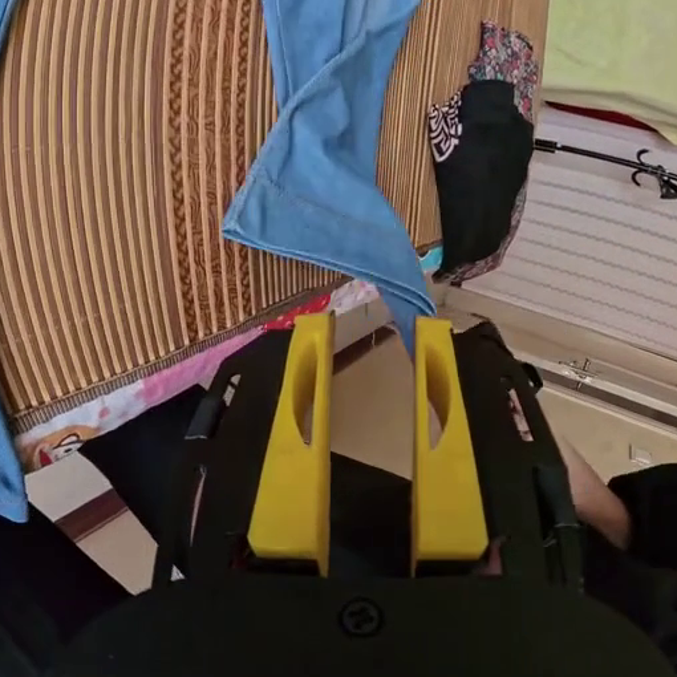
* **lens-to-spot at pixel x=313, y=300 distance:** 17 inches
* **the spot at pixel x=372, y=106 rearward offset from the spot at pixel x=175, y=385:** 2 inches
* **closest between the spot at pixel x=378, y=138 and the spot at pixel x=352, y=114:** The spot at pixel x=352, y=114
* **the spot at pixel x=279, y=120 observed depth:** 11 inches
* **the spot at pixel x=369, y=93 camera range:** 14 inches
* **est. distance the spot at pixel x=378, y=138 to the spot at pixel x=369, y=93:** 3 inches
